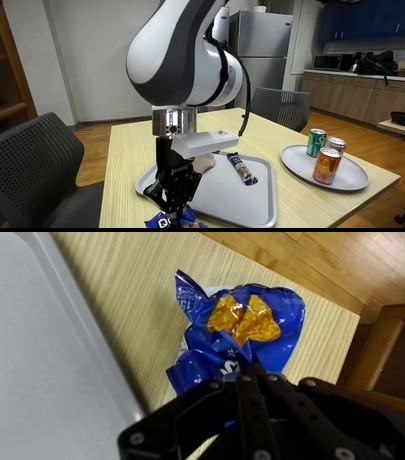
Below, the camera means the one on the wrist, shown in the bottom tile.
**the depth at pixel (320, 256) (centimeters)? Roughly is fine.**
Somewhere near 103 centimeters.

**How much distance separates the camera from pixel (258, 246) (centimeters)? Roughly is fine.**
Maybe 96 centimeters.

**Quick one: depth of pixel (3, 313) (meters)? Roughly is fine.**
It's roughly 0.18 meters from the lens.

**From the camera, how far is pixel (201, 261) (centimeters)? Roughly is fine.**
I'd say 22 centimeters.

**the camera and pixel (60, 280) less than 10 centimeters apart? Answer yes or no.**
No

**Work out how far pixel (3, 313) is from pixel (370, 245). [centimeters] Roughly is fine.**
Roughly 137 centimeters.

